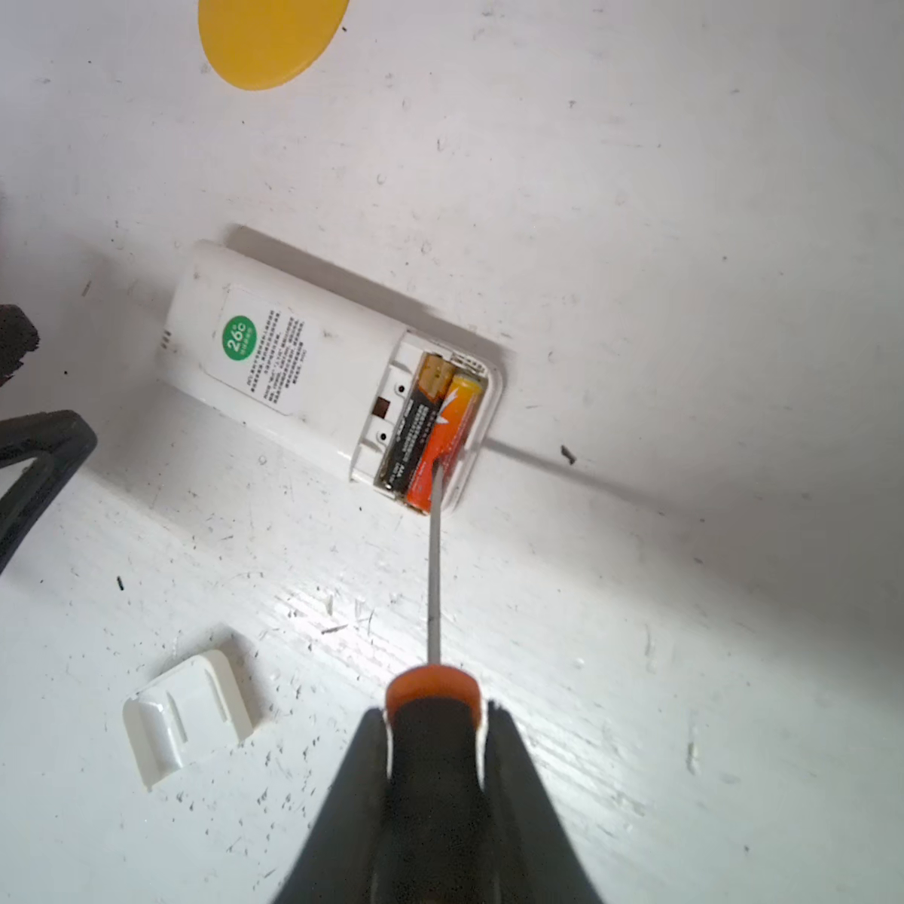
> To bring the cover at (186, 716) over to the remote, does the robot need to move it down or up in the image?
up
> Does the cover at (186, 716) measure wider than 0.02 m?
yes
